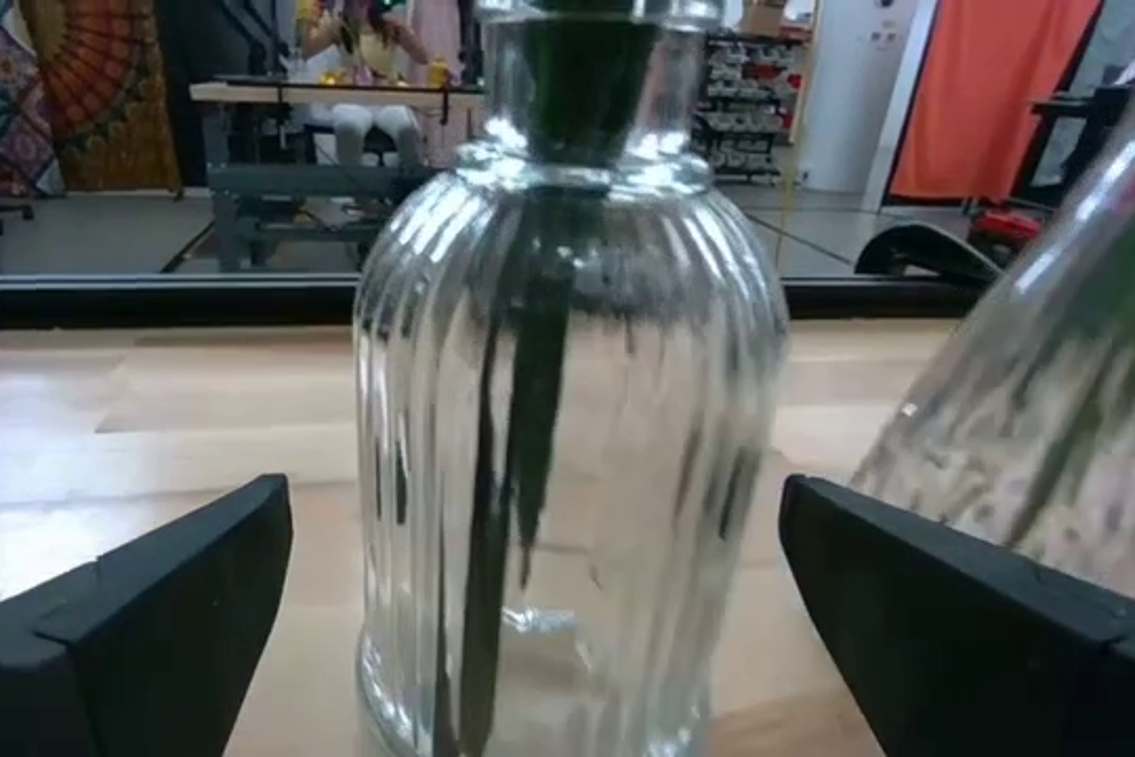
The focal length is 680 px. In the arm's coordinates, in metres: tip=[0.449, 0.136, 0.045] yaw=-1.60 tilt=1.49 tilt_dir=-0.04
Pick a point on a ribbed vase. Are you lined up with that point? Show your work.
Ribbed vase: pixel (568, 400)
Where the gripper would land if lowered straight down: (541, 504)
Error right in the image ≈ -0.002 m
Error up in the image ≈ -0.019 m, ignoring height (the point only appears above the landing spot because of the viewpoint)
Image right, in the arm's axes = (cos(yaw), sin(yaw)) = (cos(-1.60), sin(-1.60)) = (-0.029, -1.000)
Image up, in the arm's axes = (-sin(yaw), cos(yaw)) = (1.000, -0.029)
Move = error right × image right + error up × image up = -0.002 × (-0.029, -1.000) + (-0.019) × (1.000, -0.029) = (-0.019, 0.003) m
New position = tip + move = (0.449, 0.136) + (-0.019, 0.003) = (0.430, 0.139) m
Distance to move = √((-0.019)² + 0.003²) = 0.019 m
Lined up (within 0.02 m)? 0.019 < 0.02, so yes
